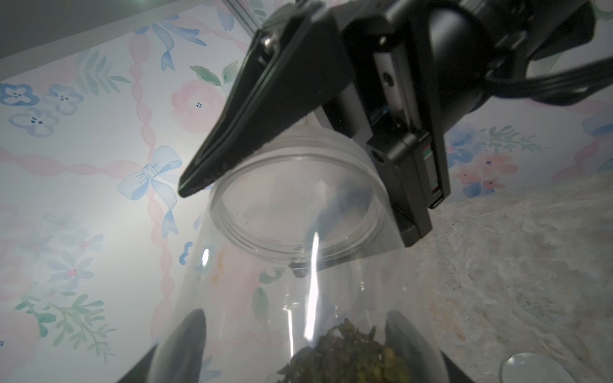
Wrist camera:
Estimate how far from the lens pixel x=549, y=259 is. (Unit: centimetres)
Somewhere near 39.6 cm.

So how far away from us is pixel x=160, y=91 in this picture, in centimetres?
Depth: 54.6 cm.

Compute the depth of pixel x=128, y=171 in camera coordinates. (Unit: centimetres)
Looks like 47.9 cm.

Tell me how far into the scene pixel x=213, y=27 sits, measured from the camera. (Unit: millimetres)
Close to 657 mm.

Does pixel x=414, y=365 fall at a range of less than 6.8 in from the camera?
yes

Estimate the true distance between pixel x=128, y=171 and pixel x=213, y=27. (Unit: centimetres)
It comes to 48.3 cm.

